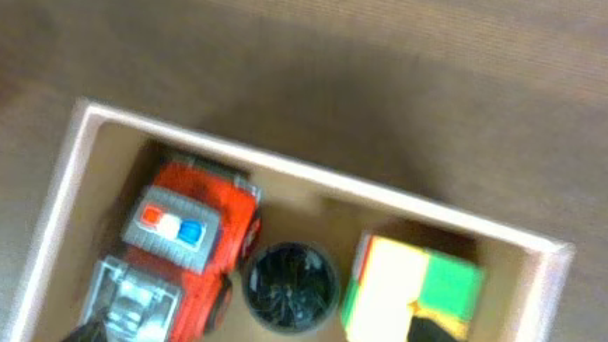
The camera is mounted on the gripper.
<question>What's the depth to the spot at (108,7) (centimeters)? Round it.</question>
<answer>29</answer>
<question>Please tell me the depth of the spot at (66,108) as seen from the camera. (Unit: centimeters) Round it.</question>
<answer>28</answer>
<question>Find the real distance, not the image one, between the spot at (66,108) and the spot at (108,7). (Unit: centimeters) Round it.</question>
<answer>7</answer>
<question>Could you estimate how far the spot at (20,13) is from the camera (centimeters)? Round it.</question>
<answer>29</answer>
<question>Tell me the distance from the viewpoint to the spot at (587,205). (Unit: centimeters) Round it.</question>
<answer>28</answer>
<question>Measure the spot at (20,13) to the spot at (423,38), straight line. (Unit: centimeters) Round it.</question>
<answer>27</answer>
<question>How far off is the spot at (587,205) from the spot at (448,254) (centimeters)? Round it.</question>
<answer>8</answer>
